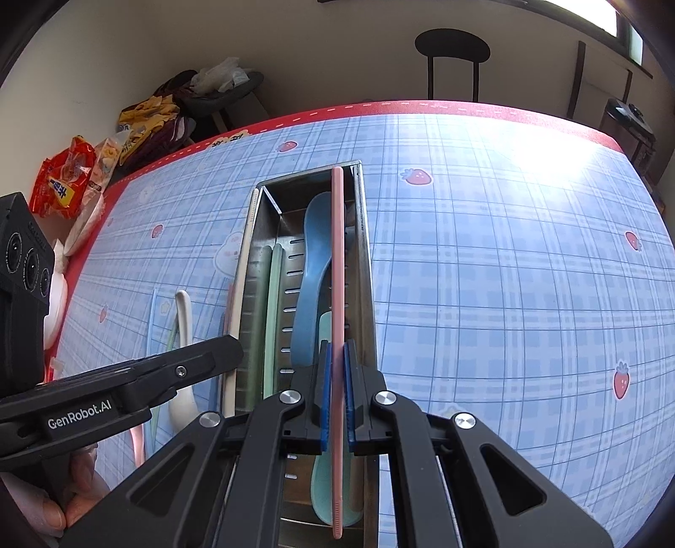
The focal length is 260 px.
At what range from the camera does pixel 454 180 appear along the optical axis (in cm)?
21.9

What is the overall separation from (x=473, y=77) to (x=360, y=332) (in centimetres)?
92.3

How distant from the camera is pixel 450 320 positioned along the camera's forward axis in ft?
0.55

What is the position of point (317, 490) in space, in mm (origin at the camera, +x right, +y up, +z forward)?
(-12, -126, 117)

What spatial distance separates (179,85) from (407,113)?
986 mm

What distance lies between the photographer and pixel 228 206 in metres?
0.28

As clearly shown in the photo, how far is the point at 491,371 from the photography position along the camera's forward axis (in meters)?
0.14

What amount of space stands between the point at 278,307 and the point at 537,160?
0.32 meters

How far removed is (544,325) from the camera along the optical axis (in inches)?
5.64

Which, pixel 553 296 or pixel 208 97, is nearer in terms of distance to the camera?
pixel 553 296

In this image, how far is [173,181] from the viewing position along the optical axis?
37.2cm

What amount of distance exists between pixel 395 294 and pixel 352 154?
0.580 ft

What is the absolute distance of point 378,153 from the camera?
0.26m

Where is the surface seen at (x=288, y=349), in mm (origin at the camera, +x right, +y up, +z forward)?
(-35, -51, 184)

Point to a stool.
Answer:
(452, 55)

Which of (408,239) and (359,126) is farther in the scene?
(359,126)

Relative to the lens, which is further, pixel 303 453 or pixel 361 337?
pixel 361 337

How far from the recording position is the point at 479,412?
13.4cm
